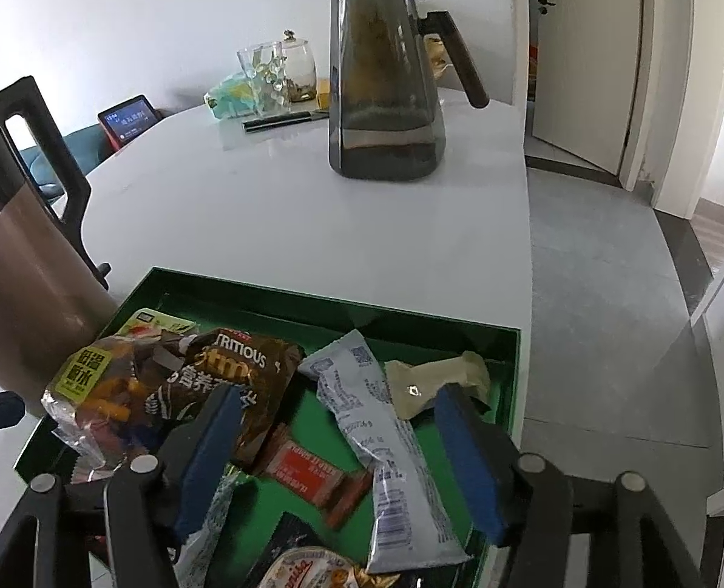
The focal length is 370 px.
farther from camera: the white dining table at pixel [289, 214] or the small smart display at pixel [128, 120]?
The small smart display sits farther back.
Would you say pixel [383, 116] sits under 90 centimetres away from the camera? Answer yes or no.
yes
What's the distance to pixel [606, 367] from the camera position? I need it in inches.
The depth is 40.5 inches.
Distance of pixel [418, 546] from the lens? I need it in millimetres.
138 millimetres or so.
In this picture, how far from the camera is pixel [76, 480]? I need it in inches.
About 6.9 inches from the camera.
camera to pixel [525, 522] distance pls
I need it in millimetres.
Close to 57 millimetres.
